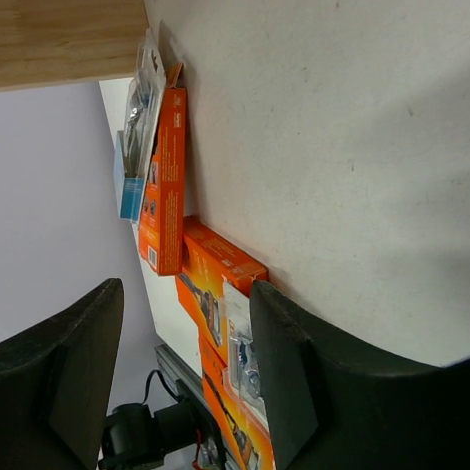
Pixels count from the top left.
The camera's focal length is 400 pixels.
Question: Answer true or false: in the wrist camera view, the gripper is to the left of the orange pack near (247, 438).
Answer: true

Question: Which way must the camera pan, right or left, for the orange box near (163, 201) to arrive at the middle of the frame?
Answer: left

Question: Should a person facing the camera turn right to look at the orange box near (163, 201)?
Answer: yes

